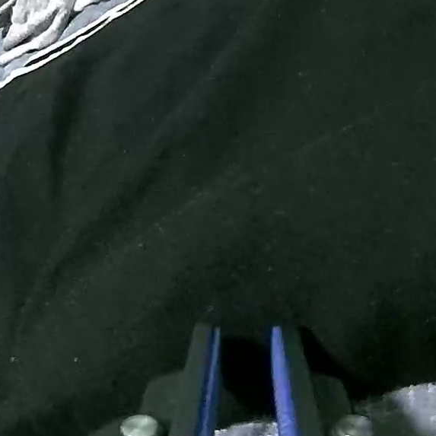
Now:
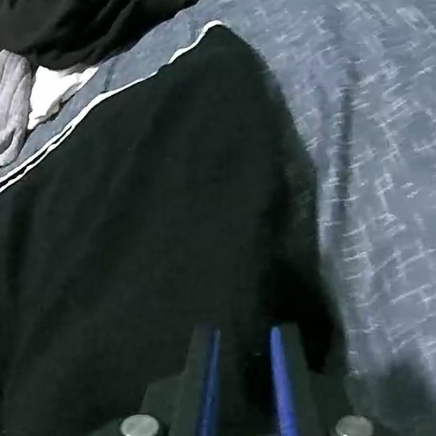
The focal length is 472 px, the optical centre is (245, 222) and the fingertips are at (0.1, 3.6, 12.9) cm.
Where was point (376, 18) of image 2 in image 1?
out of view
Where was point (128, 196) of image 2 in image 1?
[255, 54]
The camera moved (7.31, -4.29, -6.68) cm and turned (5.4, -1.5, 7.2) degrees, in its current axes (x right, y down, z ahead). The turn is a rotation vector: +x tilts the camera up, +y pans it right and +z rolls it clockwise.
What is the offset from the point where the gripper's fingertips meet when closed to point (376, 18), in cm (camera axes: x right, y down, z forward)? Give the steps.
Same point in image 1: out of view, so can't triangulate
Estimated depth ≈ 26.4 cm
Right of the camera ≈ 8.1 cm
Down from the camera ≈ -12.6 cm
From the fingertips = (right, down, depth) − fingertips = (8.1, -12.6, 26.4) − (0.1, 3.6, 12.9) = (8.0, -16.2, 13.5) cm
Is that point where the fingertips would close? no
